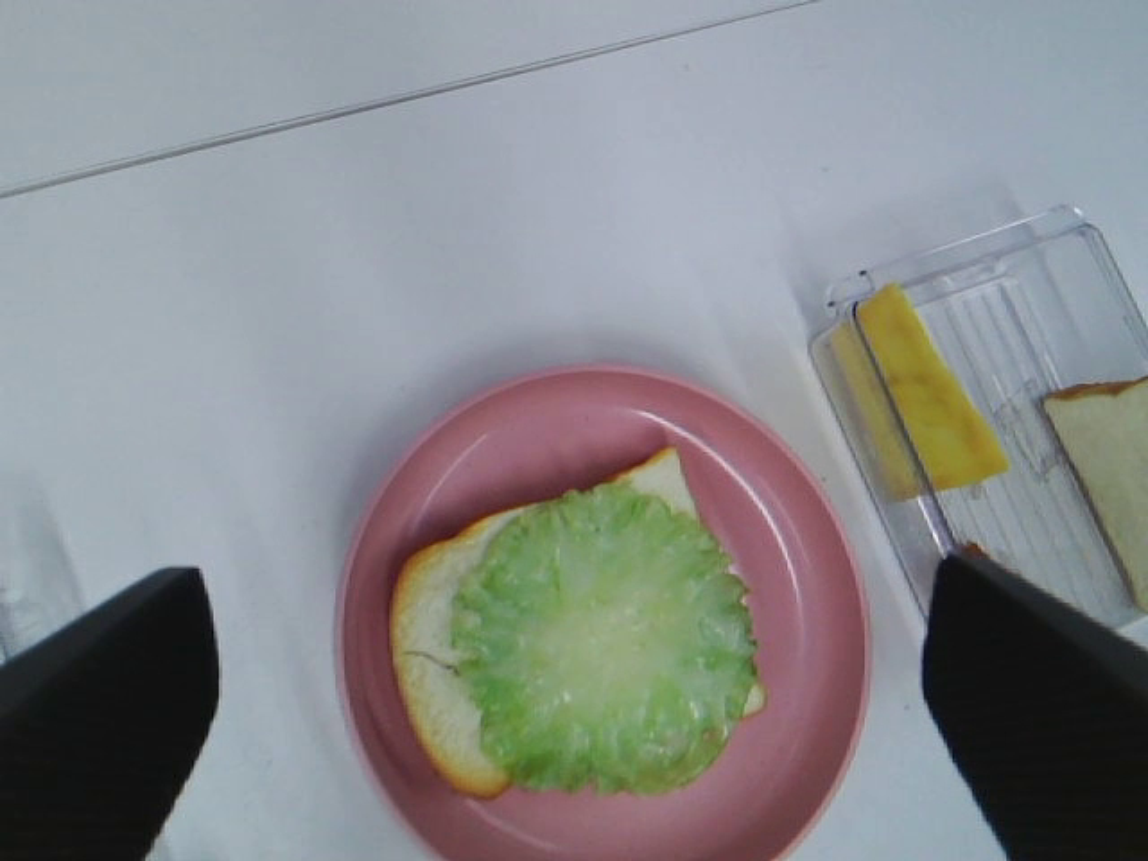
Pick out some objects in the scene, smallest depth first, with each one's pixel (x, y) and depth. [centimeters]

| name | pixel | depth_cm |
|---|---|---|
| bread slice | [443, 718] | 32.6 |
| yellow cheese slice | [955, 445] | 33.4 |
| green lettuce leaf | [603, 639] | 34.0 |
| pink plate | [547, 433] | 37.1 |
| bread slice | [1102, 429] | 39.7 |
| clear plastic container | [1023, 311] | 43.8 |

